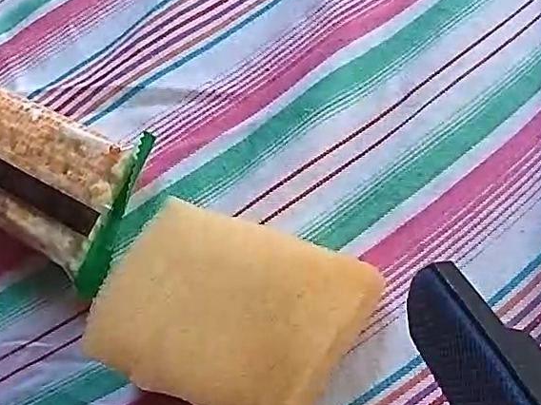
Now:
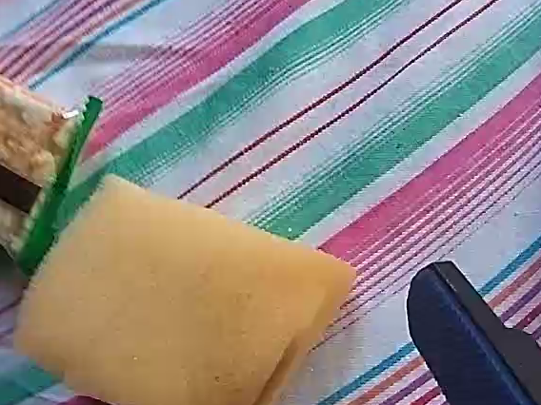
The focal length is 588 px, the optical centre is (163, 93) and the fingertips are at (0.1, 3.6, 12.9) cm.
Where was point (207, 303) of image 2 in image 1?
[261, 304]
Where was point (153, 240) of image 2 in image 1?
[211, 249]
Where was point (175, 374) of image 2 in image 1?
[234, 365]
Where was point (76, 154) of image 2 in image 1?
[131, 184]
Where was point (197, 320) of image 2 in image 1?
[252, 319]
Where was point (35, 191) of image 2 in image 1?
[94, 216]
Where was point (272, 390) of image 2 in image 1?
[317, 384]
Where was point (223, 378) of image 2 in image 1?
[277, 368]
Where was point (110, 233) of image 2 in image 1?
[172, 244]
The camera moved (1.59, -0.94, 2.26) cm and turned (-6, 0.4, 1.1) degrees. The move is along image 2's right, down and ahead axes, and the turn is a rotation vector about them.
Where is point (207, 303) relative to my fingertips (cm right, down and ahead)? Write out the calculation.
In image 1: (261, 304)
Lens distortion: significant, but it mostly cancels in the depth
Corrected for the turn = (261, 304) rotated by (6, -0.4, -1.1) degrees = (257, 235)
Disparity in y = 235 - 303 = -68 px
Pixels from centre = 235 - 93 = 142 px
Depth = (focal length * move down - pixels from centre * move ahead) / disparity = (588 * (-0.94) - 142 * 2.26) / (-68) = (-552.72 - 320.92) / (-68) = -873.64 / (-68) = 12.8 cm
Right of the camera: about 1.0 cm
Down from the camera: about 4.8 cm
From the fingertips = (right, down, depth) - fingertips = (1.0, 4.8, 12.8) - (0.1, 3.6, 12.9) = (0.9, 1.2, -0.1) cm
Would closing now pinch that exact spot? maybe
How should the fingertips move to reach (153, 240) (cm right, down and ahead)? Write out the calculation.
In image 1: (211, 249)
Lens distortion: small
Corrected for the turn = (211, 249) rotated by (6, -0.4, -1.1) degrees = (208, 184)
Disparity in y = 184 - 240 = -56 px
Pixels from centre = 184 - 93 = 91 px
Depth = (focal length * move down - pixels from centre * move ahead) / disparity = (588 * (-0.94) - 91 * 2.26) / (-56) = (-552.72 - 205.66) / (-56) = -758.38 / (-56) = 13.5 cm
Right of the camera = (x - centre x) * depth / focal length = (153 - 163) * 13.5 / 588 = -0.2 cm
Down from the camera = (y - centre y) * depth / focal length = (240 - 93) * 13.5 / 588 = 3.4 cm
From the fingertips = (right, down, depth) - fingertips = (-0.2, 3.4, 13.5) - (0.1, 3.6, 12.9) = (-0.3, -0.2, 0.6) cm
Would closing now pinch that exact spot? maybe
